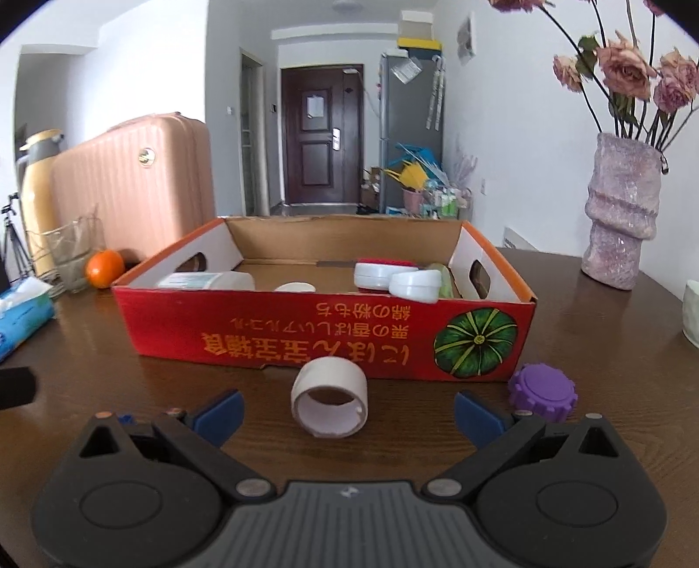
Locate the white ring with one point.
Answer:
[329, 398]

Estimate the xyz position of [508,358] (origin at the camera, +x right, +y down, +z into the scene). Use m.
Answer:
(0.114, 0.030, 0.214)

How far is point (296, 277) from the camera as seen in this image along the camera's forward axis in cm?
39.9

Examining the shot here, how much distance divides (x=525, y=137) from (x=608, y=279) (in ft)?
3.250

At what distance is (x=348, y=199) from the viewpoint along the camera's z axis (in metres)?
4.522

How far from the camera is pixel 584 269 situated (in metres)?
0.438

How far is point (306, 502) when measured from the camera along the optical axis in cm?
5.2

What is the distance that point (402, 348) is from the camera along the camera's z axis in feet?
0.712

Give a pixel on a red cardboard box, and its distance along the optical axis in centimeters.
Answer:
[323, 337], 21.8 centimeters

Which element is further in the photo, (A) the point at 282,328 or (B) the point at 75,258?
(B) the point at 75,258

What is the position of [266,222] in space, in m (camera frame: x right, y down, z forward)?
(-0.112, -0.124, 0.410)

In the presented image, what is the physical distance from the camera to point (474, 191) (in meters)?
1.777

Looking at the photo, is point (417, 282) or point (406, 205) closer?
point (417, 282)

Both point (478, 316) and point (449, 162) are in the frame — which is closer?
point (478, 316)

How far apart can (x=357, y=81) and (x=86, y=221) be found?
177.19 inches

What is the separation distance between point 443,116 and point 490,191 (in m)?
1.415

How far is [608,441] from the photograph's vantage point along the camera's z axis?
0.202 ft

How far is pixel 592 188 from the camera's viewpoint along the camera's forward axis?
0.383 m

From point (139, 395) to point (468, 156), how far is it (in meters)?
2.163
